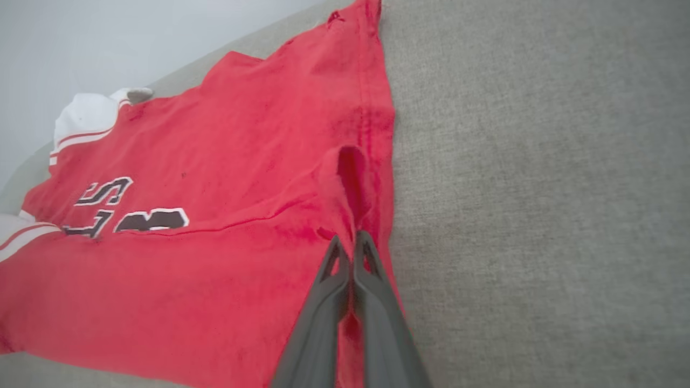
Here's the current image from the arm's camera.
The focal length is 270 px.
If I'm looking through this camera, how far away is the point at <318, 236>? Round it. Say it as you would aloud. Thirteen centimetres
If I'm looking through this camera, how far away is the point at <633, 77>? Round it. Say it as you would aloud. Twelve centimetres
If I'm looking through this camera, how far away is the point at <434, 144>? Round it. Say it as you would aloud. Fourteen centimetres
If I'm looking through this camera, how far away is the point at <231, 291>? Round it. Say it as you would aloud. Fourteen centimetres
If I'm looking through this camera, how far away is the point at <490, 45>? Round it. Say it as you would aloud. Fifteen centimetres
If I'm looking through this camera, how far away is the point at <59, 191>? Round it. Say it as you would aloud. Twenty-seven centimetres
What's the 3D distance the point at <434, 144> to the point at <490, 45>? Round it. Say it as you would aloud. Seven centimetres
